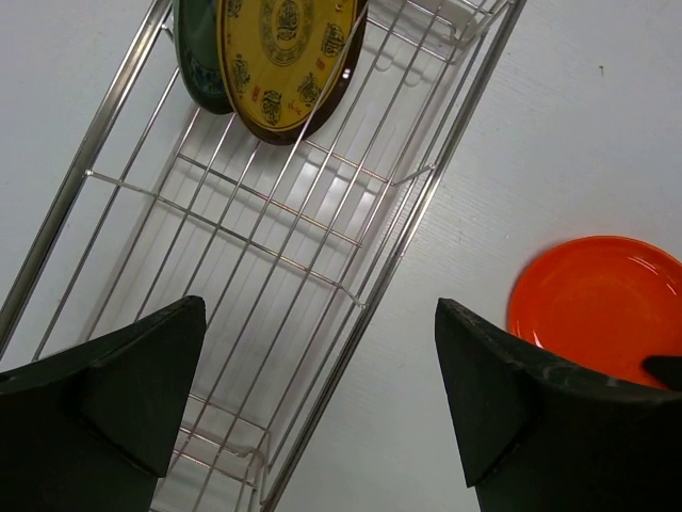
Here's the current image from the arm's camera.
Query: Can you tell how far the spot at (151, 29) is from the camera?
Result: The spot at (151, 29) sits about 22 cm away.
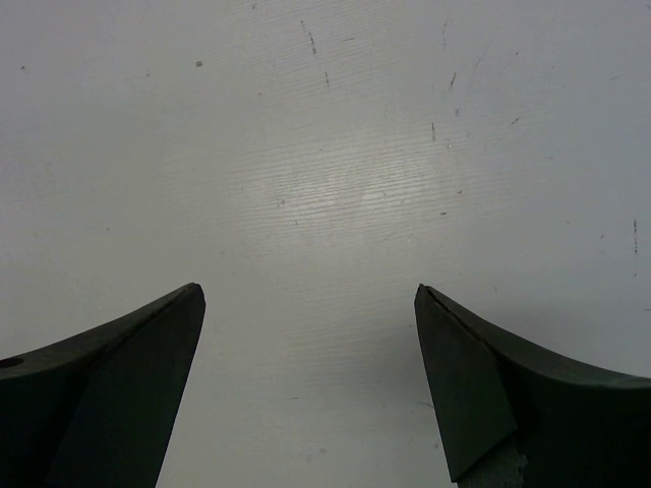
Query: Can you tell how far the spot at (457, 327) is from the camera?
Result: The spot at (457, 327) sits about 10 cm away.
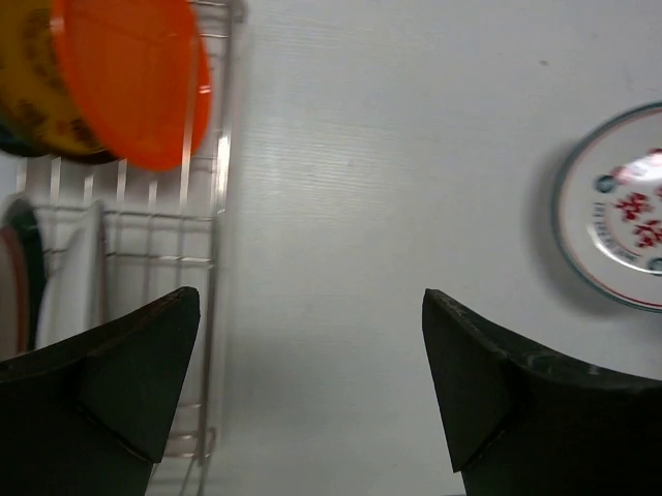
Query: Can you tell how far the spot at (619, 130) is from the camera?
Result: The spot at (619, 130) sits about 43 cm away.
